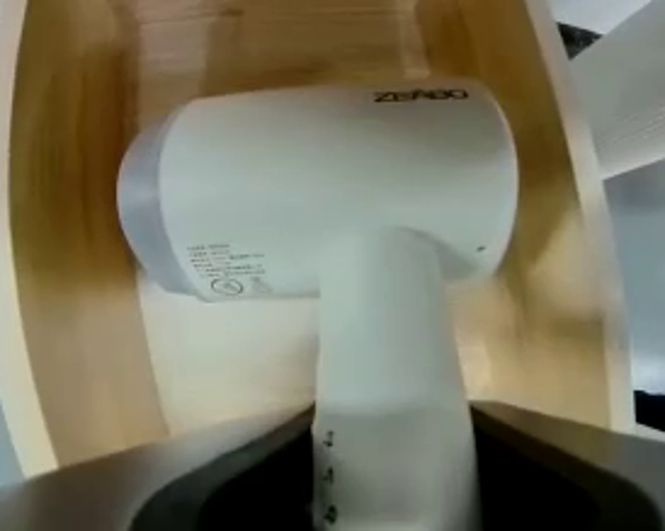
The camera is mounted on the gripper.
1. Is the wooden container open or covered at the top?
open at the top
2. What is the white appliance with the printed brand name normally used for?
It is used to dry hair by blowing air.
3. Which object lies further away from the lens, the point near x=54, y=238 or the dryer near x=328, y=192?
The point near x=54, y=238
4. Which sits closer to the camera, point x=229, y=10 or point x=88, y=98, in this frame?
Point x=88, y=98
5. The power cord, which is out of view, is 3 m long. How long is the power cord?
3 m
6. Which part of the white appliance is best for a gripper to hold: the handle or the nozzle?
handle
